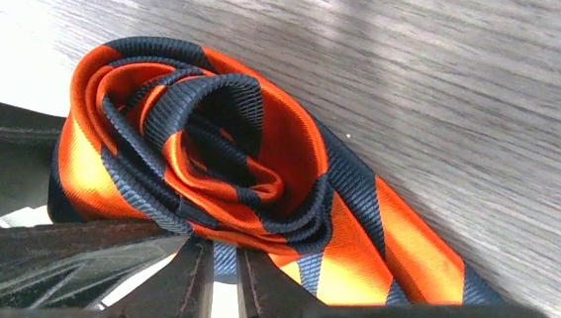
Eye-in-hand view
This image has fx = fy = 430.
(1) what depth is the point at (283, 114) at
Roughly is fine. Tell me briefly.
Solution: 12 cm from the camera.
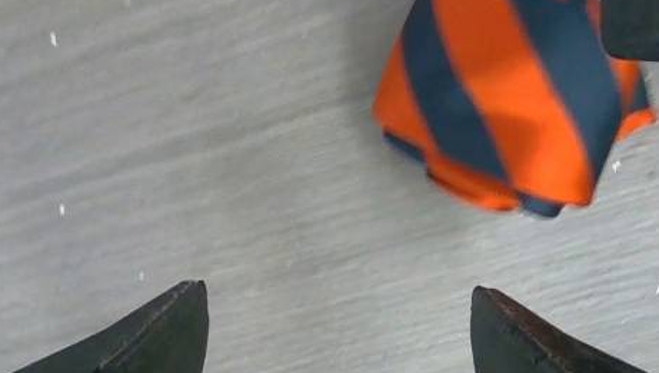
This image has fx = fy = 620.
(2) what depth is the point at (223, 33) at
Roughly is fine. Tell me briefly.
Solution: 26 cm from the camera.
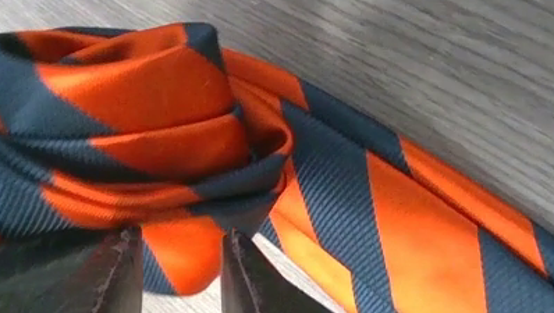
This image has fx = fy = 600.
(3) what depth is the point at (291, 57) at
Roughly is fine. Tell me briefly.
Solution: 17 cm from the camera.
